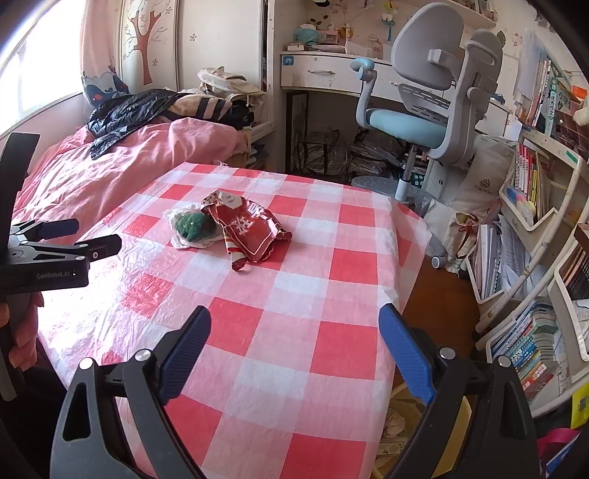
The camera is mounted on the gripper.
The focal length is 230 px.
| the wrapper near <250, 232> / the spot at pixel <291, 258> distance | 6cm |
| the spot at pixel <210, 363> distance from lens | 15cm |
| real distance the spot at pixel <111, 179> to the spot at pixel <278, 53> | 86cm |
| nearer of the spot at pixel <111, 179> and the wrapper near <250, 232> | The wrapper near <250, 232> |
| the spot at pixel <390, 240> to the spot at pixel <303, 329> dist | 16cm |
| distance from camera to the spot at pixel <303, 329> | 18cm |
